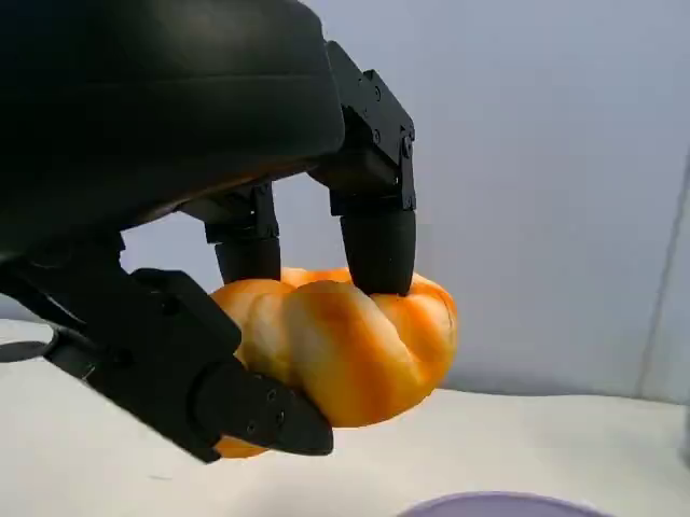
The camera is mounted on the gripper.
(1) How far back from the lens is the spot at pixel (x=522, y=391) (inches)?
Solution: 16
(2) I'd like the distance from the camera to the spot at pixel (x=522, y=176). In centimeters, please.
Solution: 36
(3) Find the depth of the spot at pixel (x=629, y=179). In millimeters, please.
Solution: 350
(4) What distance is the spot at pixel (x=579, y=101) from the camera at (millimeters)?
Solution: 344
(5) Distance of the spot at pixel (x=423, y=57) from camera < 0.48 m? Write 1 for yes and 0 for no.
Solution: 1
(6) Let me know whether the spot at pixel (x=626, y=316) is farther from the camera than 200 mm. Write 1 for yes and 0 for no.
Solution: 1
